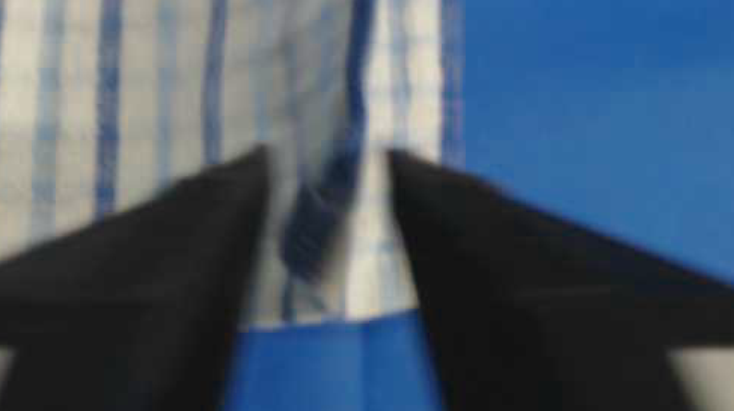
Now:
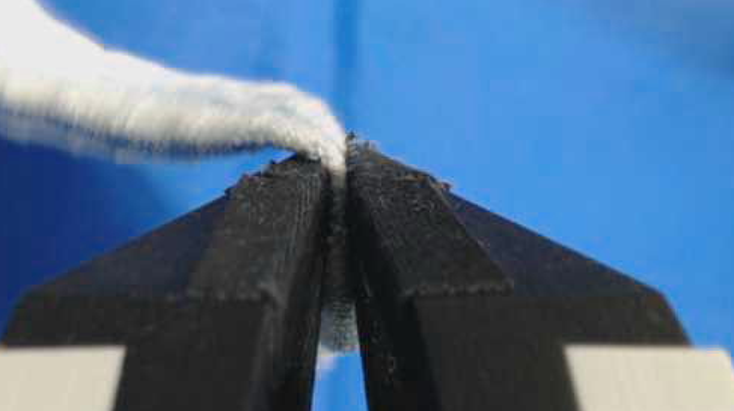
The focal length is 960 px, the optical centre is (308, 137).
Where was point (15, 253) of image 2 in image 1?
out of view
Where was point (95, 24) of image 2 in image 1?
out of view
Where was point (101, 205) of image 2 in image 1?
out of view
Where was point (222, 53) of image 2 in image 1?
out of view
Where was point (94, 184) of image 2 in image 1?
out of view
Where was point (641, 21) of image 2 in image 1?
out of view
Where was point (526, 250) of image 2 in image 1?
on the gripper
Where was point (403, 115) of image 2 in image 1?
out of view
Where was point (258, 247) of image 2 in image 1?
on the gripper
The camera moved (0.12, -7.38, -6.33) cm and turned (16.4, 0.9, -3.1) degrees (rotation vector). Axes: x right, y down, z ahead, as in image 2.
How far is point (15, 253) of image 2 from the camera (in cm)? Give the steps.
Match in image 1: out of view, so can't triangulate
Depth by eye ~ 32.6 cm
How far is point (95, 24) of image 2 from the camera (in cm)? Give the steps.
Match in image 1: out of view, so can't triangulate
Depth by eye ~ 35.5 cm
